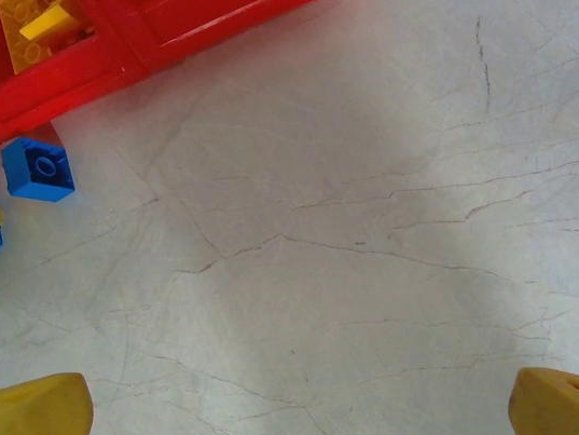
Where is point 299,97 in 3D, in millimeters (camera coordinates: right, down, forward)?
(5, -62, 224)

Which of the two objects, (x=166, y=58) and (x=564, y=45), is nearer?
(x=564, y=45)

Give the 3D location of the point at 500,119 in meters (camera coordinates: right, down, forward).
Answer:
(0.092, -0.043, 0.185)

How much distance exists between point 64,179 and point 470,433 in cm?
27.3

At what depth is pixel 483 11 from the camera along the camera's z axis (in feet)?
0.633

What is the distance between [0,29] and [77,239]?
0.146 metres

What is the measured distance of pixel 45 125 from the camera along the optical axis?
28.9 cm

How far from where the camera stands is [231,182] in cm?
23.4

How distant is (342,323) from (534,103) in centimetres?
12.9

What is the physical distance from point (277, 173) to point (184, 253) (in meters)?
0.071

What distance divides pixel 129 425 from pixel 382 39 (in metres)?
0.254

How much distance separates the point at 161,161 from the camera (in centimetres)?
25.4

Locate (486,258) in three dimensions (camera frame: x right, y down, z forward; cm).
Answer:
(8.5, 1.8, 18.2)

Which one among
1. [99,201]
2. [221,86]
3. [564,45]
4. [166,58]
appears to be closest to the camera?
[564,45]

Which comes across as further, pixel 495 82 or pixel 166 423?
pixel 166 423

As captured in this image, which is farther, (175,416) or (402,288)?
(175,416)

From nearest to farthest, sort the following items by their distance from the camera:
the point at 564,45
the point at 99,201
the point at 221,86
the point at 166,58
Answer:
1. the point at 564,45
2. the point at 166,58
3. the point at 221,86
4. the point at 99,201

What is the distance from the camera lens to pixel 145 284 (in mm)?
250

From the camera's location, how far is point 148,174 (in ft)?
0.843

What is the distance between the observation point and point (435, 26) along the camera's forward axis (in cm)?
20.1

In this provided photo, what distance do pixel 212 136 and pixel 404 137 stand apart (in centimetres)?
10.6

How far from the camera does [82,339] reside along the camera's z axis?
0.265 m

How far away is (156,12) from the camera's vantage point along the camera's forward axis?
203 millimetres
